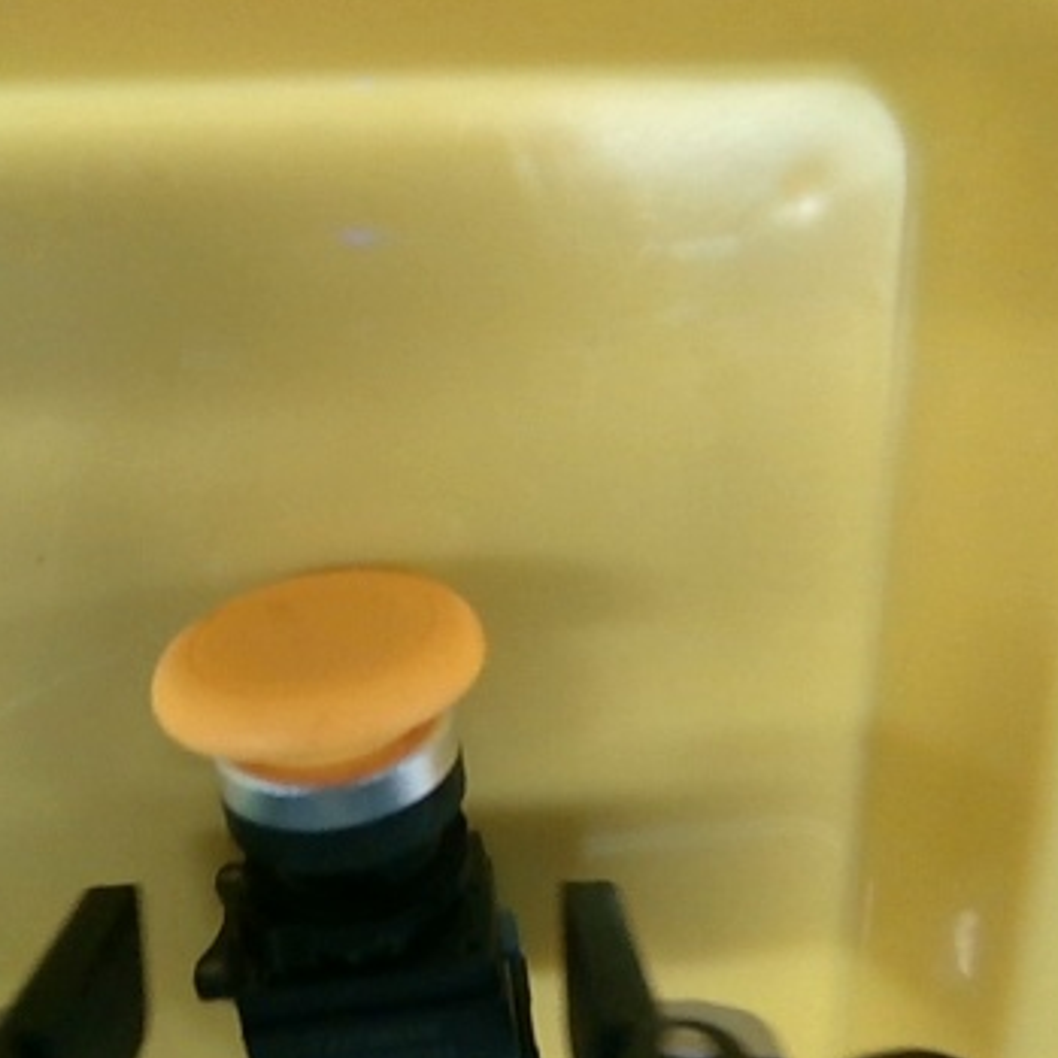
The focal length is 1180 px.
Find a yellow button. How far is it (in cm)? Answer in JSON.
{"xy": [310, 680], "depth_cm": 13.4}
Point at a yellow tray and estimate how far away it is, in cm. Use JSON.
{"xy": [28, 222], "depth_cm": 14.0}
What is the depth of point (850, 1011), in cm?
16.9
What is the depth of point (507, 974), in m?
0.15
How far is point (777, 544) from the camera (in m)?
0.15
